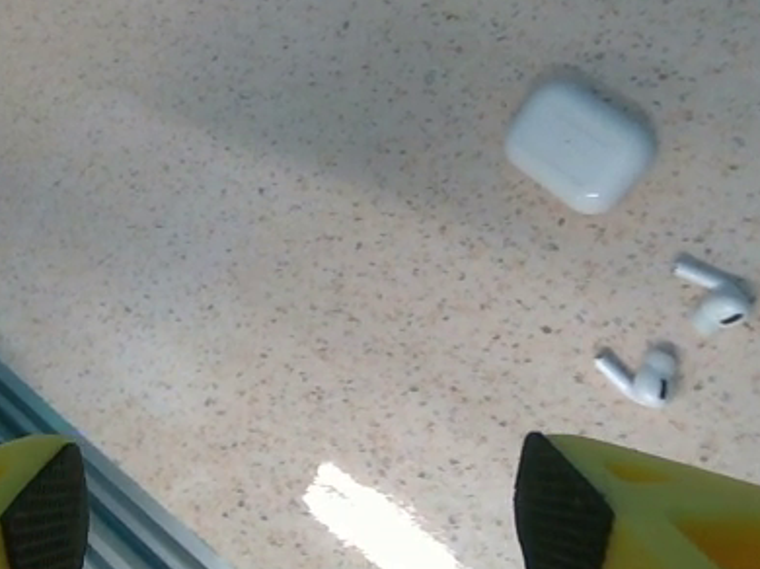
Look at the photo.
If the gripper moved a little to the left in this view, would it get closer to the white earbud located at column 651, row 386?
no
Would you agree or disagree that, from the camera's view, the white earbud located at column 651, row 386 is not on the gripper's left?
agree
